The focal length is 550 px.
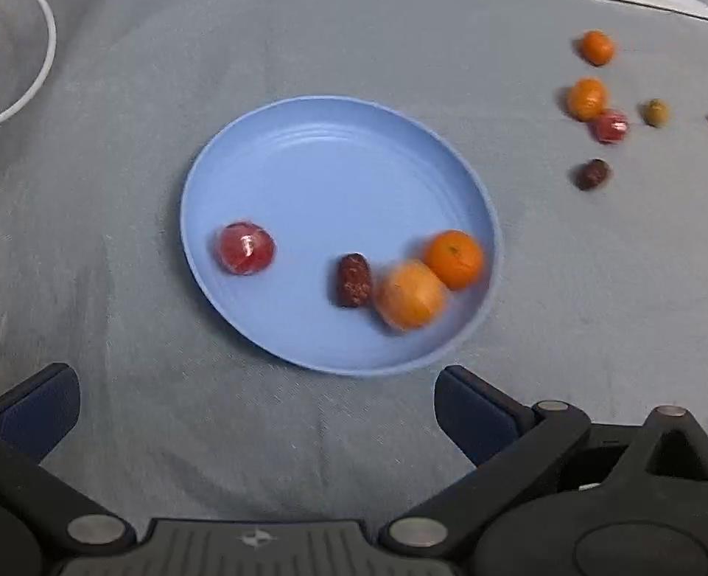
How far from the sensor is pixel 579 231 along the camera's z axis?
0.394 meters

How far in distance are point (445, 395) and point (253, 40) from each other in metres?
0.377

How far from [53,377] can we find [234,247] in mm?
194

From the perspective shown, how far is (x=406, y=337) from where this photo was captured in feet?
1.053

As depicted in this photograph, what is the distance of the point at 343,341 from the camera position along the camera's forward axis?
0.316 m

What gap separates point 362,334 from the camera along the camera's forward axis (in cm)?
31.9

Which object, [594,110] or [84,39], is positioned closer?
[84,39]

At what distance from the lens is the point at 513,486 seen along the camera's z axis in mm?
75

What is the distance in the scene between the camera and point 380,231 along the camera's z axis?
0.351 metres

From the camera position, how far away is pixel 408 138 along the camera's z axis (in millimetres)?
374

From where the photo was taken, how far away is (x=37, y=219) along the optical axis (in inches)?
10.07

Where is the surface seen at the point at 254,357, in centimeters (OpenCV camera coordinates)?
(-5.5, 3.9, 30.1)

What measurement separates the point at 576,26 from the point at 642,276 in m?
0.305

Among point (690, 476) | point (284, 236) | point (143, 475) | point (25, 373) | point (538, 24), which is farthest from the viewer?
point (538, 24)

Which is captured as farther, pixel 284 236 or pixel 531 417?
pixel 284 236

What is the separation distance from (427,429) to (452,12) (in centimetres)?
39.6

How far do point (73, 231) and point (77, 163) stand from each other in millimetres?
55

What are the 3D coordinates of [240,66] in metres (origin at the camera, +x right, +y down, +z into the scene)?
(-0.086, -0.175, 0.401)

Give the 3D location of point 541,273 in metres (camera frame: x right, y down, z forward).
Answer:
(0.132, -0.008, 0.369)

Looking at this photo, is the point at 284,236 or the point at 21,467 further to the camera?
the point at 284,236

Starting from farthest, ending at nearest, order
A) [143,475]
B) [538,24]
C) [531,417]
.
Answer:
[538,24] → [143,475] → [531,417]

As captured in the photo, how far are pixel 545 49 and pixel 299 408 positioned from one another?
16.70 inches

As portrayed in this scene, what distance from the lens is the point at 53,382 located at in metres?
0.112
